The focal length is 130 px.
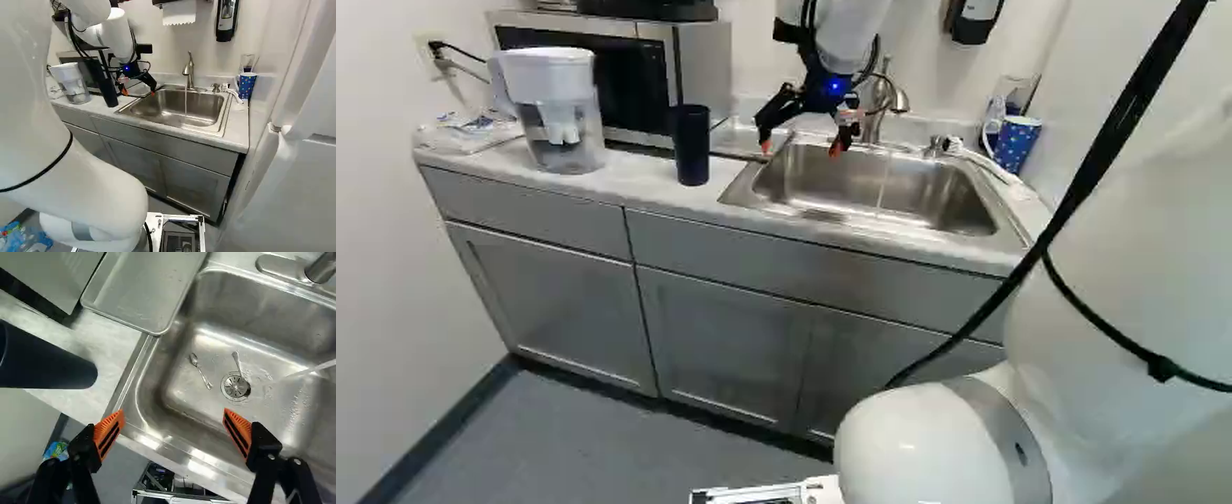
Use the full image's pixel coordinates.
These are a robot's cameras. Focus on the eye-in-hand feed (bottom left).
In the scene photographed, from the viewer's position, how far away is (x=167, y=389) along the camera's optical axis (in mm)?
477

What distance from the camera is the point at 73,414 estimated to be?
29.0cm

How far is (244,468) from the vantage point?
0.246m

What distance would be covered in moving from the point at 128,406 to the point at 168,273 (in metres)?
0.335

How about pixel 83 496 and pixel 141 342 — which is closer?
pixel 83 496

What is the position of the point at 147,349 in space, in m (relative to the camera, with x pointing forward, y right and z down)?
(0.294, -0.060, -0.077)

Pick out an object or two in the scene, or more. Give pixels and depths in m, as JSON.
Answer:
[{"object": "sink", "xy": [220, 336], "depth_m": 0.487}]

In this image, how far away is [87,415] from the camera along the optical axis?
0.938ft

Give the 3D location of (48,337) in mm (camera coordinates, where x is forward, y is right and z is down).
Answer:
(323, -328, -119)

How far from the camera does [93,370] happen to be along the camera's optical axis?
0.925 feet

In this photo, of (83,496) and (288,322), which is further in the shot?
(288,322)

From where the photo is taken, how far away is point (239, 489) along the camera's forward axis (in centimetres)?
24.0

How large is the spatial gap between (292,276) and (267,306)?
0.238 ft

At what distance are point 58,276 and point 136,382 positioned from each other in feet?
0.839

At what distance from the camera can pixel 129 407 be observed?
0.283 meters

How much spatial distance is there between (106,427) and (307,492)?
0.173 metres

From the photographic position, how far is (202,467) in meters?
0.250
